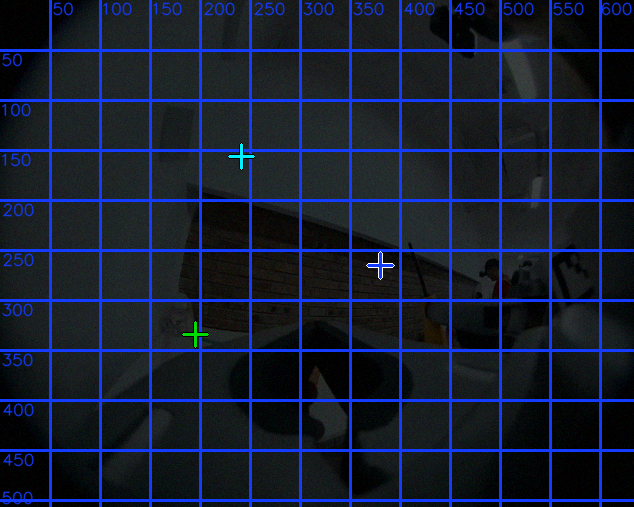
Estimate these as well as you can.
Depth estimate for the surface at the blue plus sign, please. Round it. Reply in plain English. Relative to the camera, the surface at the blue plus sign sits at a depth of 1.15 meters.
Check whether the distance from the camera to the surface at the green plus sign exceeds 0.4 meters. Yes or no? Yes.
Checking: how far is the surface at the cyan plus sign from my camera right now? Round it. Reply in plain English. The surface at the cyan plus sign lies at roughly 0.59 meters from the camera.
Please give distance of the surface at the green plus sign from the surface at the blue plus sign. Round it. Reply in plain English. The segment joining the surface at the green plus sign and the surface at the blue plus sign has a length of 1.27 meters.
